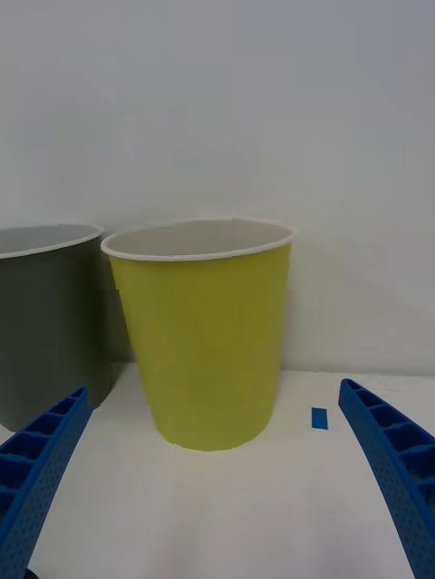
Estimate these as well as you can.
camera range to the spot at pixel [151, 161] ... 45.4 cm.
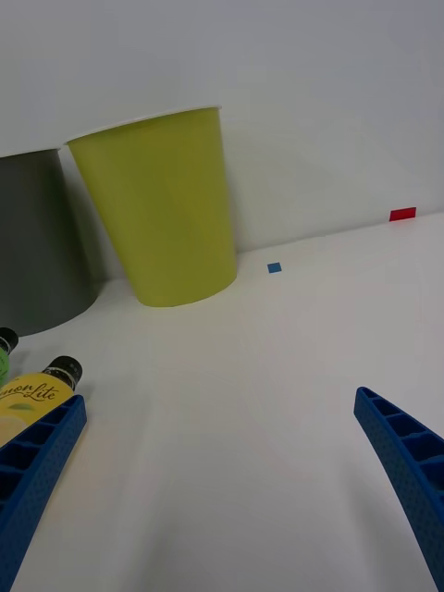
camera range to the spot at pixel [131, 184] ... 41.4 cm.
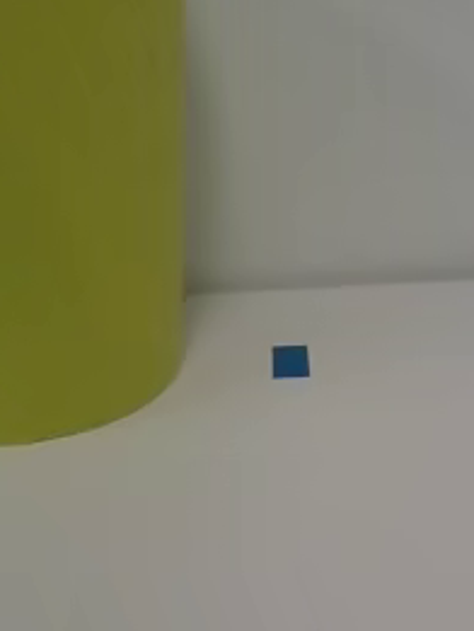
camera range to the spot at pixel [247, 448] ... 41.9 cm.
